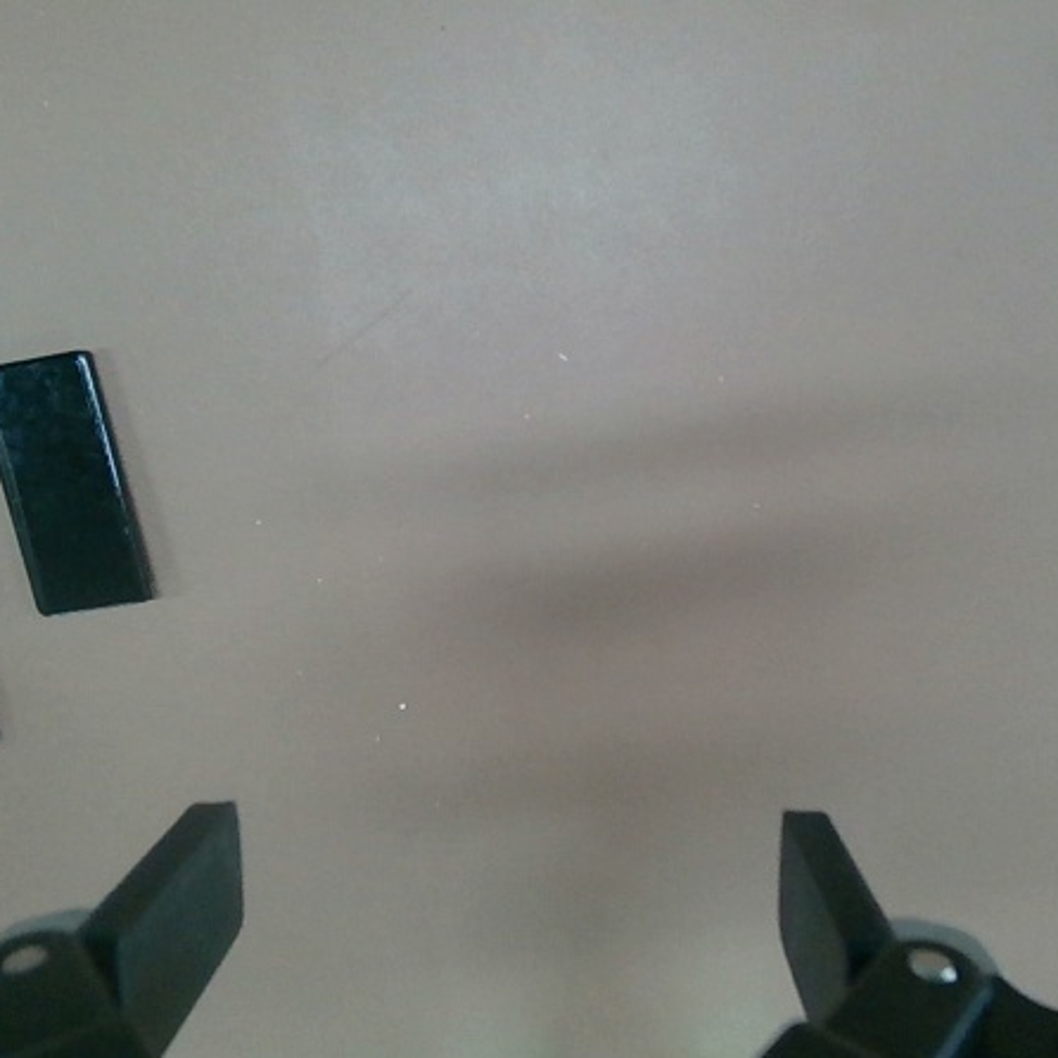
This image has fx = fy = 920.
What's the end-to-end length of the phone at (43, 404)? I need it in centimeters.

~15.8cm

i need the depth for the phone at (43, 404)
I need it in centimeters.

~55.5cm

